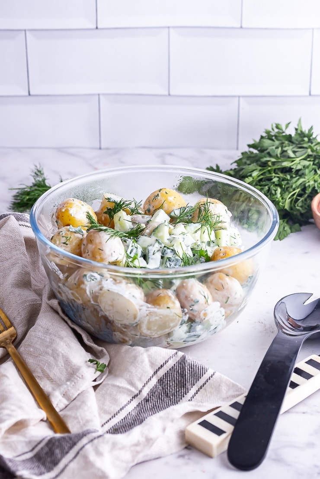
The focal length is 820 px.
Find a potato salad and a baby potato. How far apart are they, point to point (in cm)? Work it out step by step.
Potato salad: at (152, 252), depth ≈ 76.1 cm
Baby potato: at (160, 313), depth ≈ 71.7 cm
Offset across the image ≈ 5.4 cm
Depth offset = 76.1 − 71.7 = 4.4 cm
Straight-line distance = √(offset across the image² + depth offset²) = √(5.4² + 4.4²) = 7.0 cm
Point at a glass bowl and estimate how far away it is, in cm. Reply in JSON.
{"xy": [182, 286], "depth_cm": 71.7}
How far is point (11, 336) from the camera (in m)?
0.78
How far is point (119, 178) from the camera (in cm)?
92.8
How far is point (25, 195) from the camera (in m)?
1.12
